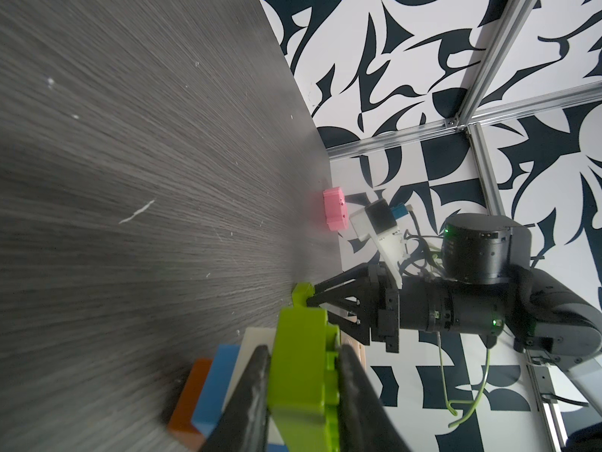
range to the surface at column 16, row 275 (inches): 3.1
distance from camera to the surface at column 570, row 115 (inches): 27.3
measured depth of the surface at column 557, row 405 (inches): 23.5
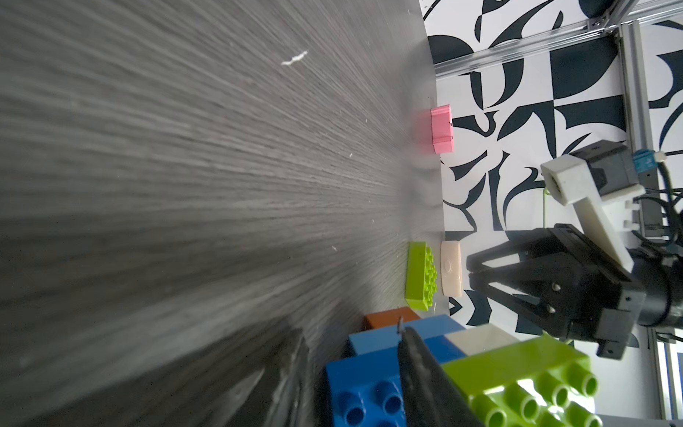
range to the surface at column 407, row 250 (inches): 11.0
distance from camera to the surface at column 357, row 379 (inches): 4.1
measured depth of the surface at column 557, row 185 (inches): 7.1
